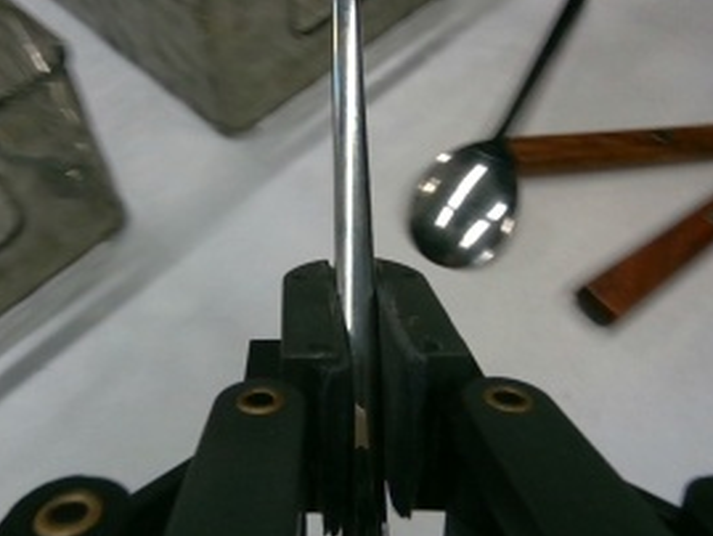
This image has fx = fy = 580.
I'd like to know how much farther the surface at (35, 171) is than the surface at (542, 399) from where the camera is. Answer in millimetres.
87
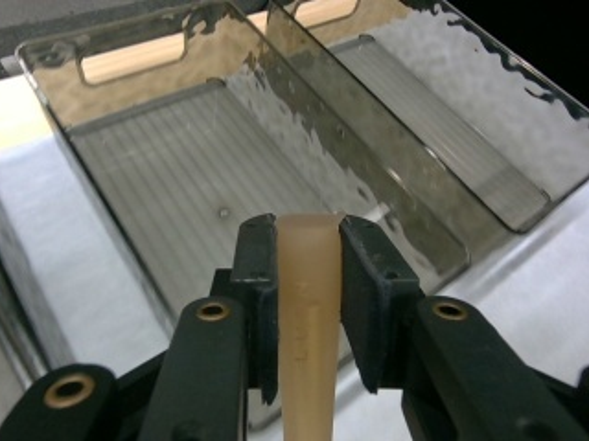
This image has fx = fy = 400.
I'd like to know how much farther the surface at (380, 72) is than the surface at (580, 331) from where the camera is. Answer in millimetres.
115
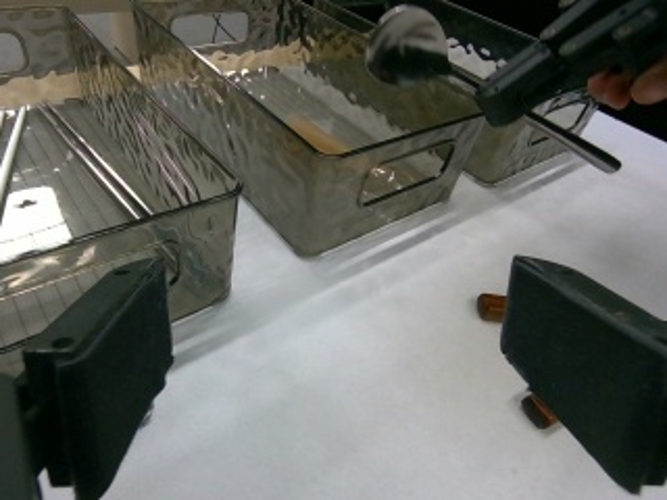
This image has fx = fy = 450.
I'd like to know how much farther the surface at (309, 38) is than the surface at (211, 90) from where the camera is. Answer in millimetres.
133
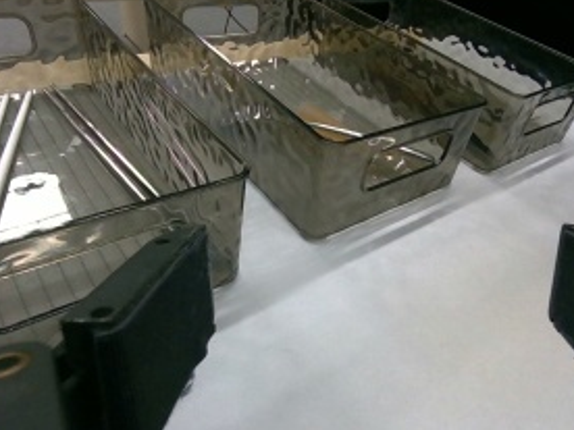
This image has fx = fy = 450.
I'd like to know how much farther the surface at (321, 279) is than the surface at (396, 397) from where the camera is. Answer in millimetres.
55
